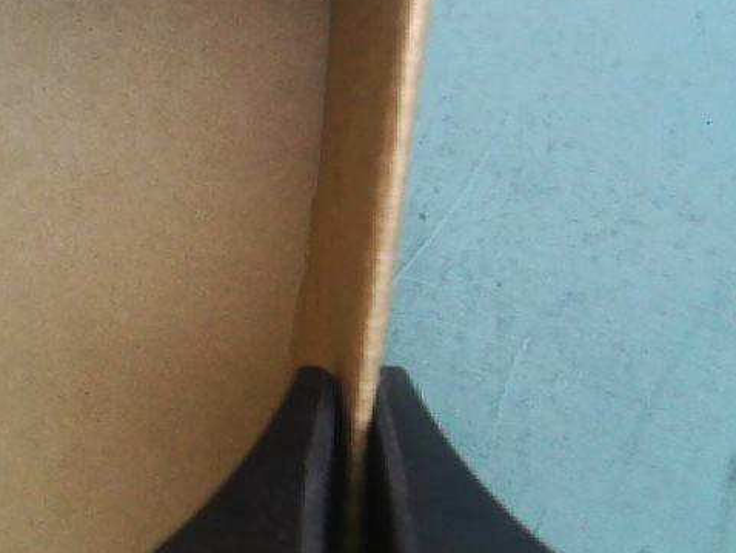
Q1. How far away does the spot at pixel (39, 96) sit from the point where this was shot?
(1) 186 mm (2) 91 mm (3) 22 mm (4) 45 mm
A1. 1

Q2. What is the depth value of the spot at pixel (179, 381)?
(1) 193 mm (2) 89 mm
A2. 1

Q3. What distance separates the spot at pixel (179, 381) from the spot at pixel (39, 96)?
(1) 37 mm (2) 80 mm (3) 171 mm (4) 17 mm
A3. 2

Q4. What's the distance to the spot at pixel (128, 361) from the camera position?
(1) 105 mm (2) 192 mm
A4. 2

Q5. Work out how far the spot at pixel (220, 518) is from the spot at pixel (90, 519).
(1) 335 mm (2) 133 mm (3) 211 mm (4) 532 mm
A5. 2

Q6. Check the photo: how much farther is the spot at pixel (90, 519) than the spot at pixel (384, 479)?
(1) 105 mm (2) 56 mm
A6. 1

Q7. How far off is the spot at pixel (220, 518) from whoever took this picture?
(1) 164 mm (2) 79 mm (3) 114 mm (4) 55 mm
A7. 2

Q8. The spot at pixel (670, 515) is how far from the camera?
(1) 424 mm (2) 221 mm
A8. 2

